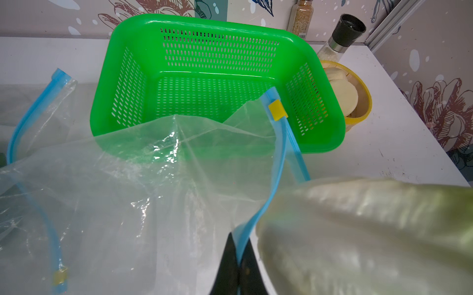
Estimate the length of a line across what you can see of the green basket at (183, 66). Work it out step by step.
Physical size ≈ 37.5 cm
Opposite edges: (101, 73), (332, 91)
Size in pixels = √((332 − 101)² + (91 − 73)²) = 232 px
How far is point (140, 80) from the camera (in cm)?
31.3
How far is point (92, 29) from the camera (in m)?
0.399
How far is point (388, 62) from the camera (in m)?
0.613
